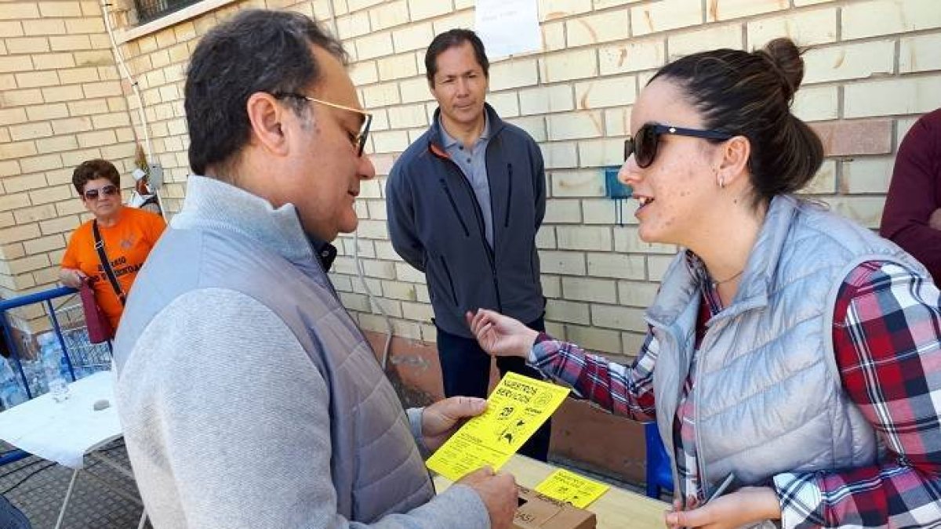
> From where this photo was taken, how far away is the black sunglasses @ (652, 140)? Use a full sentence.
The distance between the lens and the black sunglasses @ (652, 140) is 115.2 cm.
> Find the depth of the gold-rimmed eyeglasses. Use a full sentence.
The scene depth at the gold-rimmed eyeglasses is 101.9 cm.
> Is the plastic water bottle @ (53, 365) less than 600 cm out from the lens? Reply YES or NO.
YES.
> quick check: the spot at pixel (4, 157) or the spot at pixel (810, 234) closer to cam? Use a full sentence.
Measured from the camera, the closer of the spot at pixel (4, 157) and the spot at pixel (810, 234) is the spot at pixel (810, 234).
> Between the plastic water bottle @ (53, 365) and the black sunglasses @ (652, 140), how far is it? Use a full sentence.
Measured in 3D, the distance from the black sunglasses @ (652, 140) to the plastic water bottle @ (53, 365) is 258.6 cm.
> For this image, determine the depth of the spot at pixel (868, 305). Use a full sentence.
The range from the camera to the spot at pixel (868, 305) is 97.3 cm.
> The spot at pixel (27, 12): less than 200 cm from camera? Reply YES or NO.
NO.
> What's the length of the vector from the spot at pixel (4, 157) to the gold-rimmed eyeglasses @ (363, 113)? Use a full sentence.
The spot at pixel (4, 157) and the gold-rimmed eyeglasses @ (363, 113) are 343.1 cm apart.
